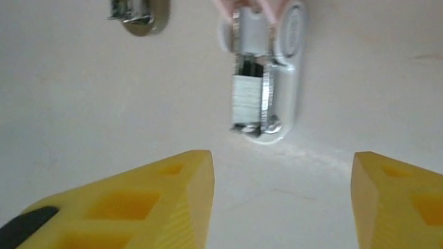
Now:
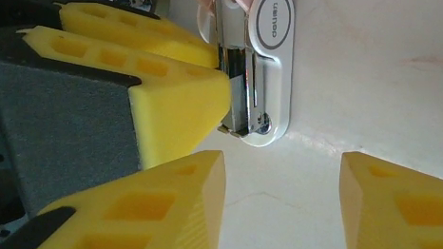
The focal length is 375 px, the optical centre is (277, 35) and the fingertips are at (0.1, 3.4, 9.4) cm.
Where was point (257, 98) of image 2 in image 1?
[269, 101]
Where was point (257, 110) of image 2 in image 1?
[268, 112]
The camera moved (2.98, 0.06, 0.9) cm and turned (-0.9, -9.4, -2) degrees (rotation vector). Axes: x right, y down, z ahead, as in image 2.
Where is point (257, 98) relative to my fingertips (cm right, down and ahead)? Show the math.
In image 1: (269, 101)
Lens distortion: small
Corrected for the turn = (269, 101) rotated by (0.9, 9.4, 2) degrees = (329, 96)
Shift in x = 329 - 257 = 72 px
Pixels from centre = 329 - 277 = 52 px
Depth = (focal length * move right - pixels from centre * move ahead) / shift = (375 * 2.98 - 52 * 0.9) / 72 = (1117.5 - 46.8) / 72 = 1070.7 / 72 = 14.9 cm
Right of the camera = (x - centre x) * depth / focal length = (257 - 277) * 14.9 / 375 = -0.8 cm
Down from the camera = (y - centre y) * depth / focal length = (98 - 35) * 14.9 / 375 = 2.5 cm
Offset = (right, down, depth) - fingertips = (-0.8, 2.5, 14.9) - (0.1, 3.4, 9.4) = (-0.9, -0.9, 5.5) cm
Between the fingers? no
